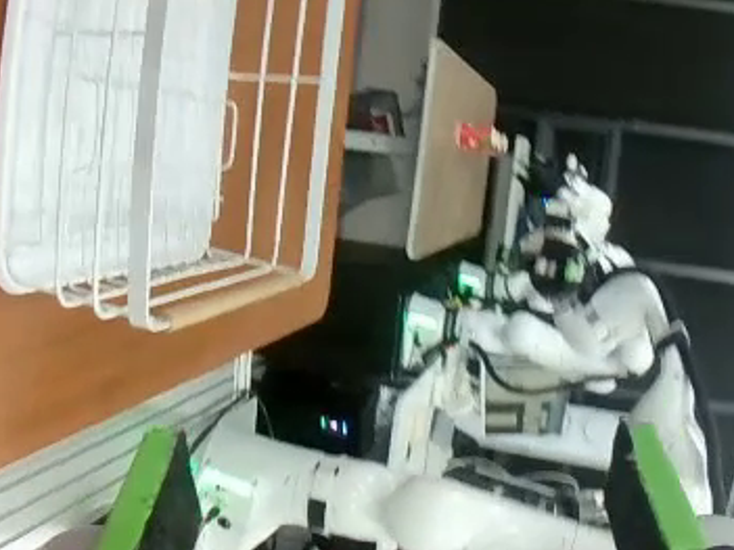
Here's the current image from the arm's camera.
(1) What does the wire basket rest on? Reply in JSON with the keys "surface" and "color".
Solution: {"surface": "tabletop", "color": "orange-brown"}
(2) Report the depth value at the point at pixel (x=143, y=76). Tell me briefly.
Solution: Roughly 0.45 metres from the viewpoint.
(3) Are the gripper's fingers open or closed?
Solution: The gripper is open, with its two green-tipped fingers spread wide apart.
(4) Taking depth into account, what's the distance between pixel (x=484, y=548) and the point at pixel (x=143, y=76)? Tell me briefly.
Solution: Best guess: 0.71 metres.
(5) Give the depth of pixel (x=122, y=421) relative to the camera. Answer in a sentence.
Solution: The camera is 0.83 metres from pixel (x=122, y=421).
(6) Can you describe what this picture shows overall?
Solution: The view is tilted sideways and a little blurry. A white wire basket with a pale wooden handle sits on an orange-brown tabletop, and white robot arms with black cables and green lights fill much of the right and lower parts. Farther back there is a lighter wooden surface with a small red item on it, against a dark background.
